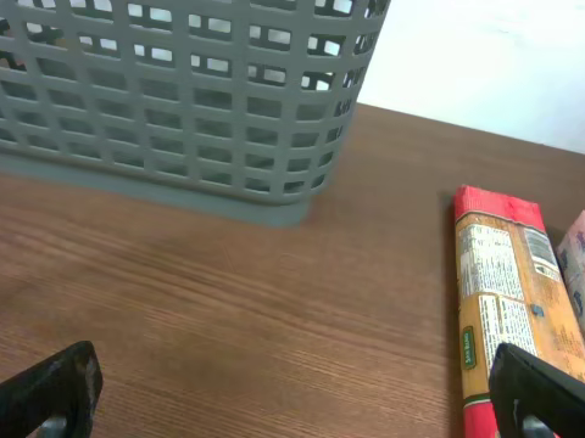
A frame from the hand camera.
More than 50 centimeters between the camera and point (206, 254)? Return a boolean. False
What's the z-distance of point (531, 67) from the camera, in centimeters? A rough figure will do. About 52 centimeters from the camera.
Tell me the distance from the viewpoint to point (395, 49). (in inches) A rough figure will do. It's roughly 21 inches from the lens.
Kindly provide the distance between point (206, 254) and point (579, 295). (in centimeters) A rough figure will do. The distance is about 31 centimeters.
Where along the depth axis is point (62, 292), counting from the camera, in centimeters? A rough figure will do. Looks like 28 centimeters.
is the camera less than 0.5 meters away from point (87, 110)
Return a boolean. True
